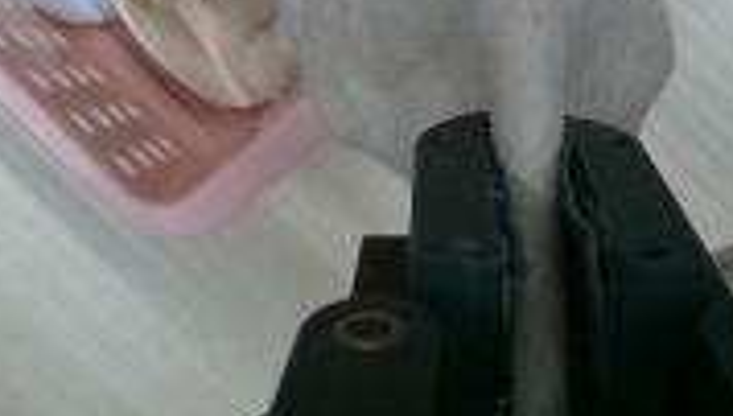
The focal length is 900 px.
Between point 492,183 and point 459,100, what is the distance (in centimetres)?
3.8

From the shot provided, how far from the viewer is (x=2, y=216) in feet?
0.996

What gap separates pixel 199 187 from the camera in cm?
22.3

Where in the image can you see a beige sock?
(479, 14)

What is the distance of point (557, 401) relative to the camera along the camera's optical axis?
9.0 cm

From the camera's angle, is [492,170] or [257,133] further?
[257,133]

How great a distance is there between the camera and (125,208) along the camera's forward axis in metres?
0.220

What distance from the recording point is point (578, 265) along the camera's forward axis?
8.6cm

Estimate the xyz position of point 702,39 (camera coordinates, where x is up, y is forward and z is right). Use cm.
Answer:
(5.9, 30.3, 11.9)

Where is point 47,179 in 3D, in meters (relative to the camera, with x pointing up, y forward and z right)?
(0.010, 0.302, -0.103)

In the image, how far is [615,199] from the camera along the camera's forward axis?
0.085 metres

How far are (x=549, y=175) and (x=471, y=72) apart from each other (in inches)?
1.11

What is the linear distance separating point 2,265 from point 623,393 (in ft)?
0.877

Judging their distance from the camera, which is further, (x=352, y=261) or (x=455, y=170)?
(x=352, y=261)

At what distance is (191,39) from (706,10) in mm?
176

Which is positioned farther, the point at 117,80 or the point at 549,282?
the point at 117,80

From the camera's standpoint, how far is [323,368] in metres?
0.069

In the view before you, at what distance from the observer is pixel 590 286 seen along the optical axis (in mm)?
82
